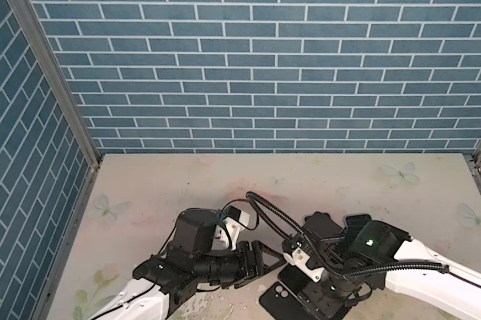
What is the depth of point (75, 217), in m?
1.156
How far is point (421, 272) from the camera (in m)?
0.504
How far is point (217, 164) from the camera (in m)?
1.224
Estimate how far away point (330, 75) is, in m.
1.052
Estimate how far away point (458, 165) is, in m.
1.236
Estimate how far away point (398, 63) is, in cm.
102.6
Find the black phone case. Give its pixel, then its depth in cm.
(292, 312), 92.6 cm
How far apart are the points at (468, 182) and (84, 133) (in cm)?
113.0
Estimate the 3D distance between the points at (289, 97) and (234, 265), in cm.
56.4
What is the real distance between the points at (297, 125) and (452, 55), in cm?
43.9
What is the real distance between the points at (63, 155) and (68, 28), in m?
0.340
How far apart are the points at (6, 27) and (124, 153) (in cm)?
46.6
